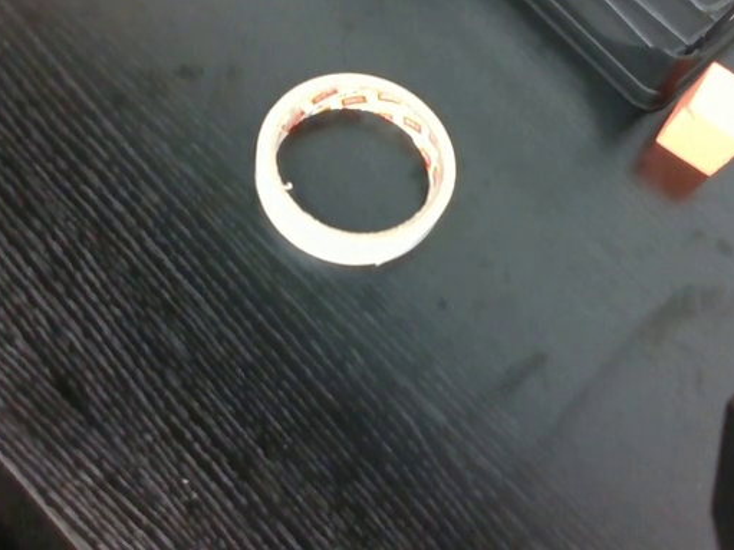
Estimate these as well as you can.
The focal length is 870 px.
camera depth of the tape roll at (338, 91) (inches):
16.6
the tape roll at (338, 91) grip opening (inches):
3.6
